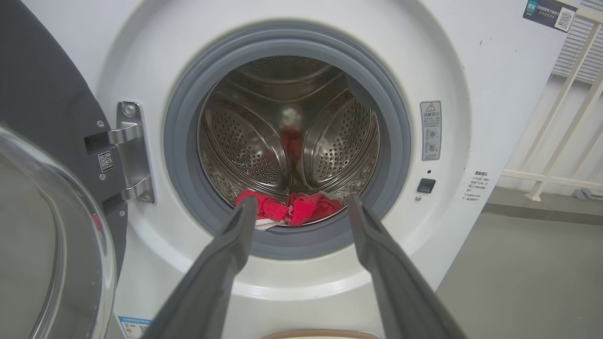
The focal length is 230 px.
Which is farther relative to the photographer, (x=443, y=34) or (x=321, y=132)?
(x=321, y=132)

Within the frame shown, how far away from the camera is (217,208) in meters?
0.36

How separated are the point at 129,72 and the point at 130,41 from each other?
0.03 meters

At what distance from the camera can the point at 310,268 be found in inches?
15.23

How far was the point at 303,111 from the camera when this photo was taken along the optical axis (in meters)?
0.62

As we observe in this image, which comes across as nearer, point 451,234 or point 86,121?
point 86,121

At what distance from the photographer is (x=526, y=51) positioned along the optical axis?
0.25m

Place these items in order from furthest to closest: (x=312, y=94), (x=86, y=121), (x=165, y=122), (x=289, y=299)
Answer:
1. (x=312, y=94)
2. (x=289, y=299)
3. (x=165, y=122)
4. (x=86, y=121)

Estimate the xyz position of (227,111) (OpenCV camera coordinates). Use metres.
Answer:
(-0.197, -0.140, 0.609)

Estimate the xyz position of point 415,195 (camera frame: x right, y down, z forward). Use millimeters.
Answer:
(169, 47, 338)

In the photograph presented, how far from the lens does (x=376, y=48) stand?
252mm

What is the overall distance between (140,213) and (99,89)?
17.3 centimetres

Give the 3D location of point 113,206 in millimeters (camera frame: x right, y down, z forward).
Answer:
(-216, 49, 255)

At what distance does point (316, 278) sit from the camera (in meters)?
0.39

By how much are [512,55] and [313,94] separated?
40.5 cm

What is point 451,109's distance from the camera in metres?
0.28

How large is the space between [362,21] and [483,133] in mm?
206

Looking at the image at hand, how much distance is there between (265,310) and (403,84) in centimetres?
41.6

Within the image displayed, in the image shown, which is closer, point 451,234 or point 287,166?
point 451,234

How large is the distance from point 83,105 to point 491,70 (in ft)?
1.39

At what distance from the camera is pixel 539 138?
3.948ft

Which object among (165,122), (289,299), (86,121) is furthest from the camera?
(289,299)

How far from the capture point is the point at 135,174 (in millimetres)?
287
